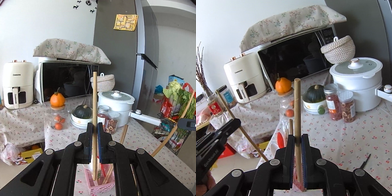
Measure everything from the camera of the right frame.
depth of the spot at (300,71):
70.3 cm
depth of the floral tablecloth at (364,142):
34.9 cm
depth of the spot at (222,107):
75.4 cm
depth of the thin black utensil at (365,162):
28.6 cm
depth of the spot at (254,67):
72.3 cm
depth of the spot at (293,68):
68.7 cm
